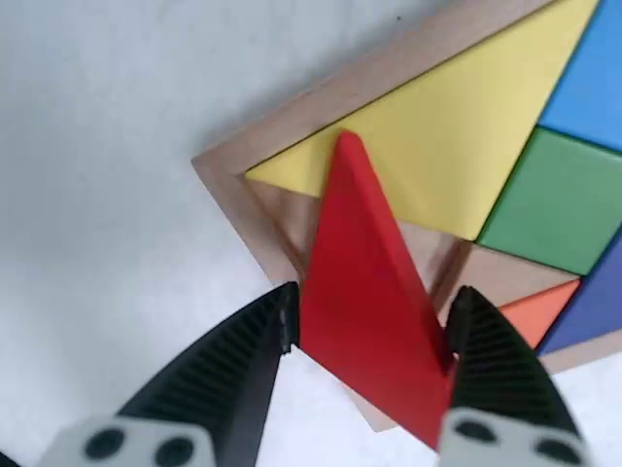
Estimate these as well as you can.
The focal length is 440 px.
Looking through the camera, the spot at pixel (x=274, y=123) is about four inches away.
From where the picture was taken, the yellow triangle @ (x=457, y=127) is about four inches away.
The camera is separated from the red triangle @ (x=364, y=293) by four inches.
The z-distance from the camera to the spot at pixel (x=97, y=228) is five inches.
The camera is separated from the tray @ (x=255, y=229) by five inches.
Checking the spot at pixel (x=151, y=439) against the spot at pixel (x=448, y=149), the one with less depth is the spot at pixel (x=151, y=439).
